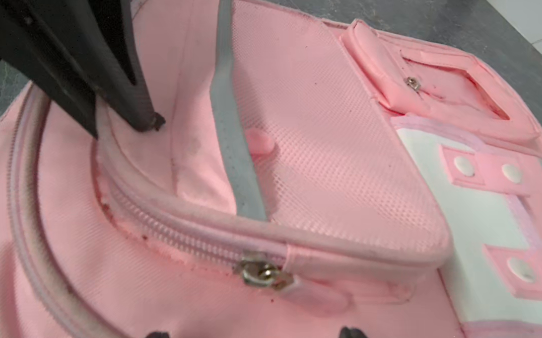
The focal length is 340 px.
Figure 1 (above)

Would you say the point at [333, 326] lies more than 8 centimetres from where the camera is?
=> yes
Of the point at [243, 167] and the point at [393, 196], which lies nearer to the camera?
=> point at [243, 167]
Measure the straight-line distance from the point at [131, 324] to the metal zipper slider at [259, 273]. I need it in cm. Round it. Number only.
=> 4
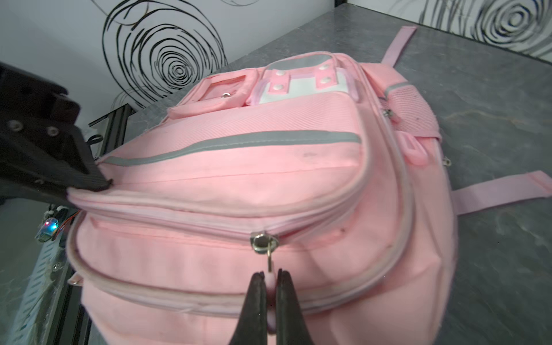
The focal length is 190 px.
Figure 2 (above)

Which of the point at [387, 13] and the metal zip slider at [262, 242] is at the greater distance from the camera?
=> point at [387, 13]
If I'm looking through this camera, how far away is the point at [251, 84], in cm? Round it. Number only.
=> 27
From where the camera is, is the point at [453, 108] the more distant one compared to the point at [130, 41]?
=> no
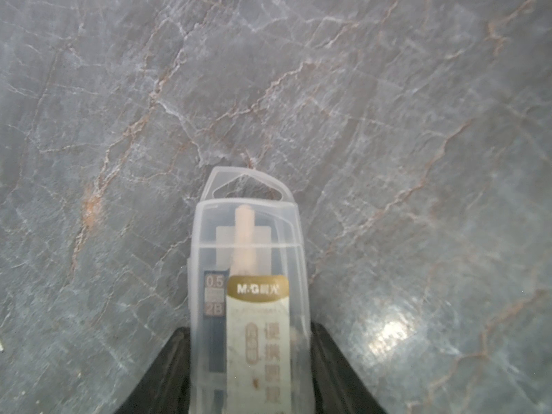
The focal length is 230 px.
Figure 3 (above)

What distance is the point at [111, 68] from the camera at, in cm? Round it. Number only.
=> 11
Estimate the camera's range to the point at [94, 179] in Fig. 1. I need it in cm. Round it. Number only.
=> 12
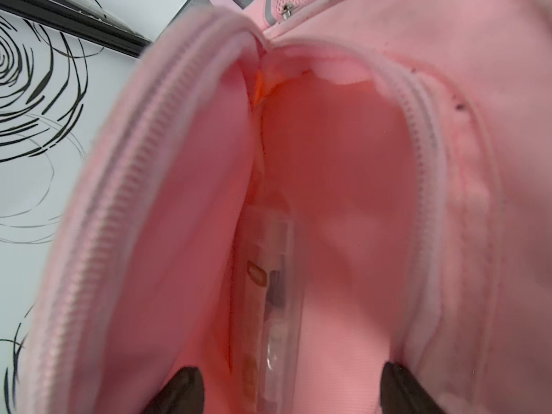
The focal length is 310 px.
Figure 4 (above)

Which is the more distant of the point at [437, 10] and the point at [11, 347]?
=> point at [11, 347]
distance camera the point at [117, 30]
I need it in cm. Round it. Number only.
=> 62
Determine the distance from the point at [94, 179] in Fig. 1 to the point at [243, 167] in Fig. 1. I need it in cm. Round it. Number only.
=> 5
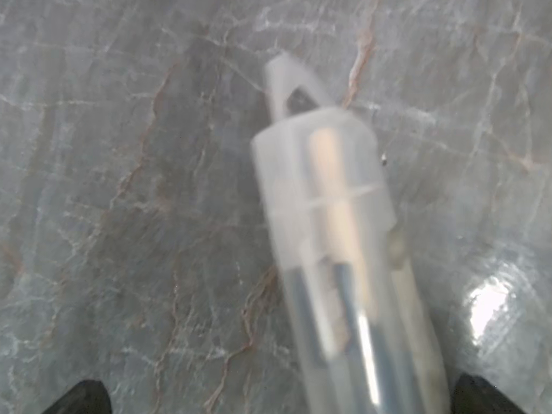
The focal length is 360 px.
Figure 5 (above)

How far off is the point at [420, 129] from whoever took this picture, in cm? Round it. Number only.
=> 10
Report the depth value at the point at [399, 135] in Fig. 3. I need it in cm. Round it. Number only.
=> 10
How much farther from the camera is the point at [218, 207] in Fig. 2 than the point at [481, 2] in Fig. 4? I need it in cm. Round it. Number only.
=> 4
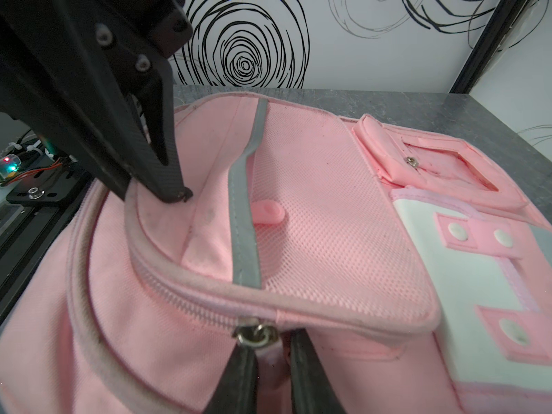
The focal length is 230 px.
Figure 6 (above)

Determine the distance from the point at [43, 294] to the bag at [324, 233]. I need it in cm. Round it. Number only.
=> 13
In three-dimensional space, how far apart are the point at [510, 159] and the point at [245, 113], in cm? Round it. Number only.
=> 46
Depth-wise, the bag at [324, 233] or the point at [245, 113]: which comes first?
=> bag at [324, 233]
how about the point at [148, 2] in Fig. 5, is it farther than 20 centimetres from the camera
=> no
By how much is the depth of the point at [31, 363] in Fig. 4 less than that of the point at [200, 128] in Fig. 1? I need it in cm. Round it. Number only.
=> 7
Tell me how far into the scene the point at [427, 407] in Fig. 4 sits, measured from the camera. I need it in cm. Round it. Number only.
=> 7
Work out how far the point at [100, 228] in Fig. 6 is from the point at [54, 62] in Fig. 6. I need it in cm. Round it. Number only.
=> 6
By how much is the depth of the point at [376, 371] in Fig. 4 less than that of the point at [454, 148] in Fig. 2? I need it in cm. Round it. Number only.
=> 14
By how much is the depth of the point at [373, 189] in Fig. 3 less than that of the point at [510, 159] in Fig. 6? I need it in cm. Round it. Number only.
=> 29
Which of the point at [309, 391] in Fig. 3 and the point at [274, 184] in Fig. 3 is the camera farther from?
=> point at [274, 184] in Fig. 3
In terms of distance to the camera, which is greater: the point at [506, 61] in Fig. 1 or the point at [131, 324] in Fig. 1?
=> point at [506, 61] in Fig. 1
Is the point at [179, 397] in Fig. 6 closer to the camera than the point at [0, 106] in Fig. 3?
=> yes
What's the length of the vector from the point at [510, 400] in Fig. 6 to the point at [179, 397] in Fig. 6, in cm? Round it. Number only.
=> 14
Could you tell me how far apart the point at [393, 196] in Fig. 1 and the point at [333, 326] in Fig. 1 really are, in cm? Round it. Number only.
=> 5
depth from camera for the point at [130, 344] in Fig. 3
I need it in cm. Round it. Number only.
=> 10
